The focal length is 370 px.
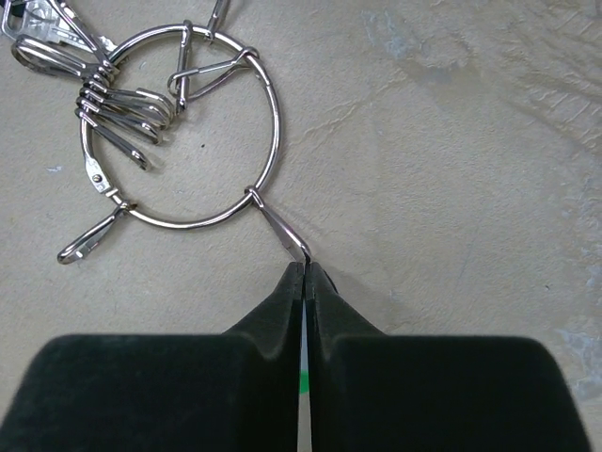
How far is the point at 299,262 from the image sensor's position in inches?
5.78

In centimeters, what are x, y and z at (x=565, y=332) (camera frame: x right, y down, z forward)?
(10.9, 4.3, 15.4)

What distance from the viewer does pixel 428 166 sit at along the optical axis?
0.15m

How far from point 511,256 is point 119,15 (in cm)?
19.3

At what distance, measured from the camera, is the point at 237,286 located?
0.16m

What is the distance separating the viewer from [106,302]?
0.16 metres

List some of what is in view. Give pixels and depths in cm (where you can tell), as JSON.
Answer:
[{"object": "keyring", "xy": [274, 147]}, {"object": "silver clip", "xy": [280, 226], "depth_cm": 15.6}]

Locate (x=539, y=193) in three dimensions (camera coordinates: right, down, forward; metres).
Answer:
(0.096, -0.015, 0.151)

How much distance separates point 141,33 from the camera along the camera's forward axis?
0.15 meters

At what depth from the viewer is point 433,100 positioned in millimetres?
151

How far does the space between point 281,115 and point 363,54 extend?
42 millimetres

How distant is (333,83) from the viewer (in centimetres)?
15.2

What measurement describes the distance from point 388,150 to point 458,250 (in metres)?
0.05

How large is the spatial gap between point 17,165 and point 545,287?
0.23 meters

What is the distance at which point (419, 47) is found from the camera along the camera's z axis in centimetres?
15.0
